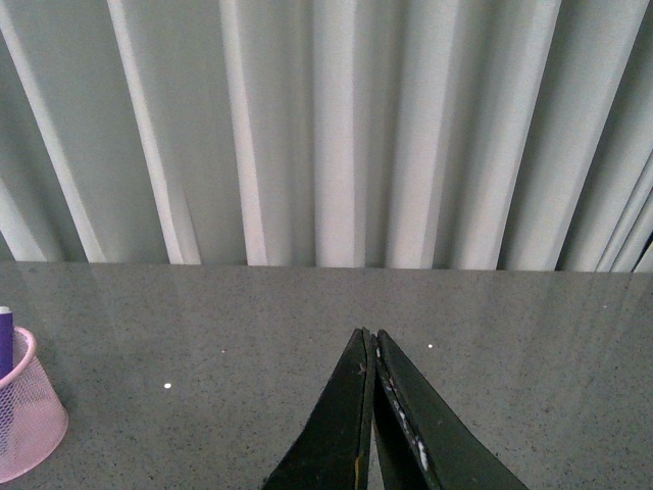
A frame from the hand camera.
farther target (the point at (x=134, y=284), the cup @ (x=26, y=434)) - The point at (x=134, y=284)
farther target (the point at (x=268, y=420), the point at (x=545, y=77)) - The point at (x=545, y=77)
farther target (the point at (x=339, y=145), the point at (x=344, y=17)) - The point at (x=339, y=145)
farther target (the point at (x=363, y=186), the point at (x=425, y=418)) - The point at (x=363, y=186)
